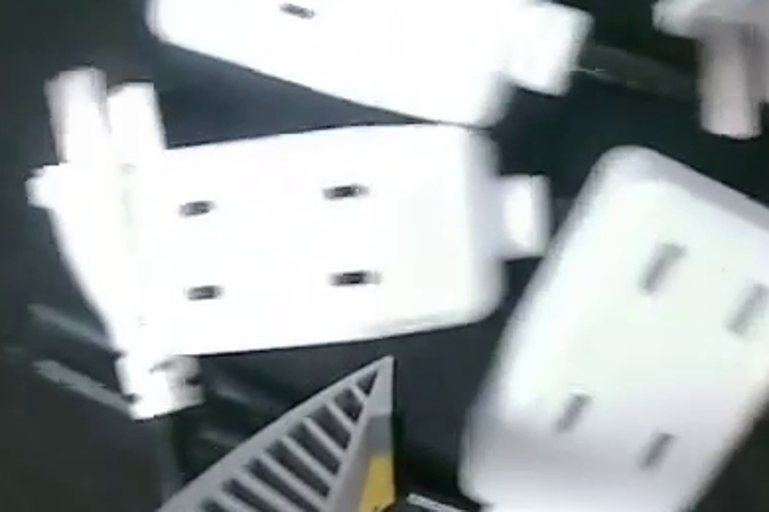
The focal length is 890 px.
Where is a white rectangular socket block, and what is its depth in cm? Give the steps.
Location: (667, 280)
Endpoints: (518, 307), (745, 434)
Apparent span = √((745 - 518)² + (434 - 307)²) = 260 px
Real span ≈ 3.2 cm
Depth = focal length · real span / apparent span = 890 · 3.2 / 260 = 11.0 cm
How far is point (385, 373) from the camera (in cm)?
12.0
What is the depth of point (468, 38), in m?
0.121
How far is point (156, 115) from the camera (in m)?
0.148
